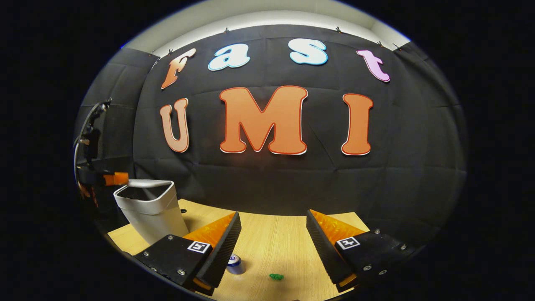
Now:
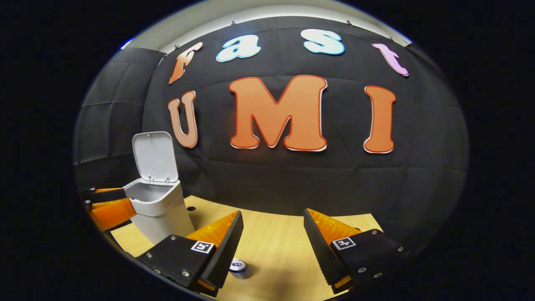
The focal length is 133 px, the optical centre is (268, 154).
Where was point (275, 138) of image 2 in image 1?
[260, 143]
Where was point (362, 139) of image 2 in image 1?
[339, 142]
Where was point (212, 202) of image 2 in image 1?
[202, 204]
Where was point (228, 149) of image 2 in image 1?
[217, 154]
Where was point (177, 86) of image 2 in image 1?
[170, 92]
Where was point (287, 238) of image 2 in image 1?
[275, 235]
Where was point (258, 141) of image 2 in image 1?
[245, 146]
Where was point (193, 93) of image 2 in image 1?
[186, 100]
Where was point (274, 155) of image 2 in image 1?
[260, 159]
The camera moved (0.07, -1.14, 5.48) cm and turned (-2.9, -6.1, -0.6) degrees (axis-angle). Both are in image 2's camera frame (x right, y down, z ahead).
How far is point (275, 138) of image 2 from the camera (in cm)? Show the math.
Same point in image 1: (260, 143)
Lens distortion: small
Corrected for the turn = (260, 143) rotated by (2.9, 6.1, 0.6) degrees = (274, 136)
Parallax in y = 136 - 138 = -2 px, too small to triangulate
Depth ≈ 50.8 cm
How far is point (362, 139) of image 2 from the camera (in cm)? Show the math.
Same point in image 1: (339, 142)
Lens distortion: too large to triangulate
Depth ≈ 42.8 cm
